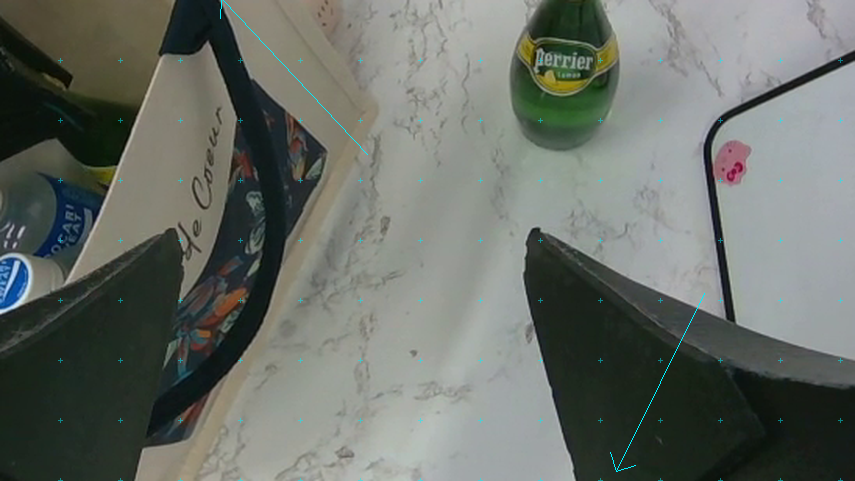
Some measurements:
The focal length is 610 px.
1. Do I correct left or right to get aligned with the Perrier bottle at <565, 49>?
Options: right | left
right
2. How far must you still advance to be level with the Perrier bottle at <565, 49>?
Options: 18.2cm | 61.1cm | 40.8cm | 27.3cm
18.2cm
